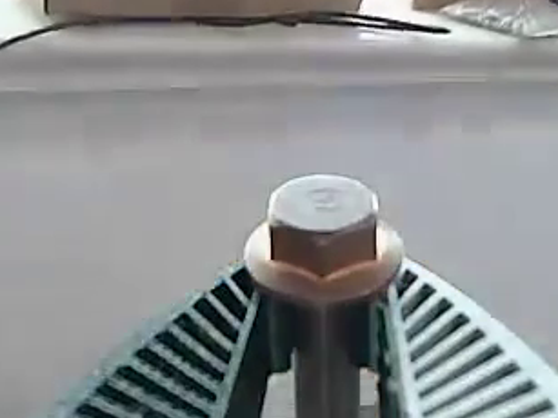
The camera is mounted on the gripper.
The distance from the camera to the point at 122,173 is 43.9 cm.
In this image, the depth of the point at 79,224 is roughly 44.5 cm.
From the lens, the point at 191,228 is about 46.4 cm away.
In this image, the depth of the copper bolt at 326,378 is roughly 10.9 cm.
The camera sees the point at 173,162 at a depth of 44.3 cm.
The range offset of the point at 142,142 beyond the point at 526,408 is 34.8 cm.
